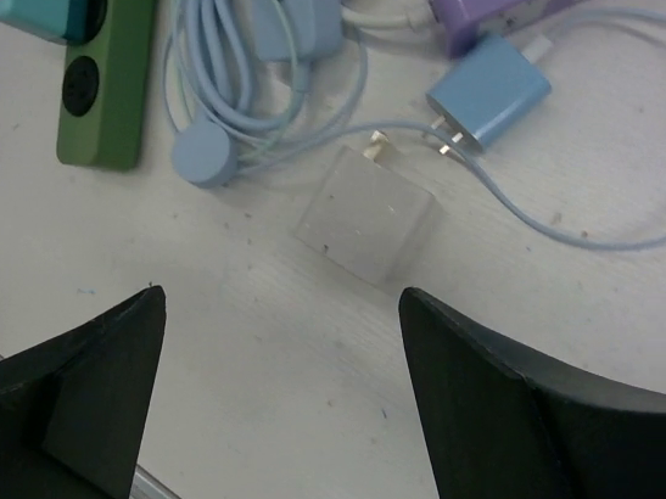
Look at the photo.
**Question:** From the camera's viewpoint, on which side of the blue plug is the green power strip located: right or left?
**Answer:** left

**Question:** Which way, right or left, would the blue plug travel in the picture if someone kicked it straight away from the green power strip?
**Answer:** right

